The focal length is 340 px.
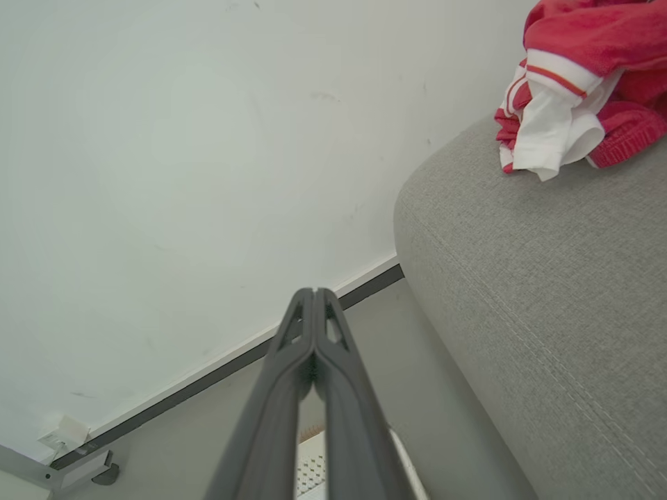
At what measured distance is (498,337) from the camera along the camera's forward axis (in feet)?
0.801

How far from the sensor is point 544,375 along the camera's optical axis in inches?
8.01

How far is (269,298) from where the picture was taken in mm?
784

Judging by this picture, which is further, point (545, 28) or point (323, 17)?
point (323, 17)

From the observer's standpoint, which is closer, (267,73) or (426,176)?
(426,176)

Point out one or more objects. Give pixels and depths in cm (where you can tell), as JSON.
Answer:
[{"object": "basket", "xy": [308, 472]}, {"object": "grey seat", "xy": [583, 292], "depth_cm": 20.3}]

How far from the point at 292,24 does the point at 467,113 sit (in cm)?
34.8

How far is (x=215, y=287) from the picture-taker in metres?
0.745

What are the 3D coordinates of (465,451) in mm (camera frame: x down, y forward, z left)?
(292, 471, -191)

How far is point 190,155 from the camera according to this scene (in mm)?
609

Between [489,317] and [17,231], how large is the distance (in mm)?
815

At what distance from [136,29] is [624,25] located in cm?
59.9

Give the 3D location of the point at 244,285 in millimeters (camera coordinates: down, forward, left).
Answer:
(81, 756, 204)

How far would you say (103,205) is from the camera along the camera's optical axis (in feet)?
2.039

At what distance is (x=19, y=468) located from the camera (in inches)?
27.69

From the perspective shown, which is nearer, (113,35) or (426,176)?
(426,176)

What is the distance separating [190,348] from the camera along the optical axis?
815 mm

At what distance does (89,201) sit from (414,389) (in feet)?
2.261
